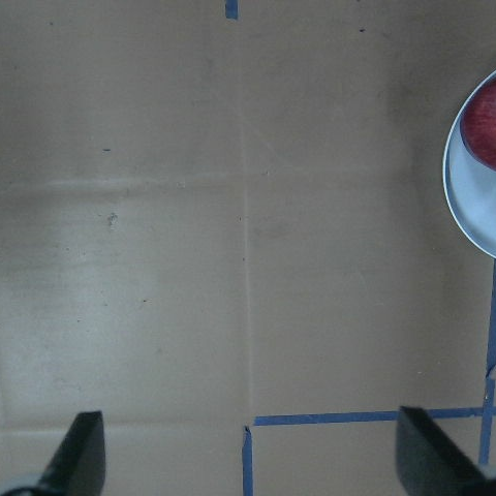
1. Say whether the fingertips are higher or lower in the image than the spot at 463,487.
higher
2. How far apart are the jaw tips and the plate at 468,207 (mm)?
347 millimeters
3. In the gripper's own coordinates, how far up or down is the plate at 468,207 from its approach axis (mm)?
70 millimeters up
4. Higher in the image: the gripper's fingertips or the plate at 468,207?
the plate at 468,207
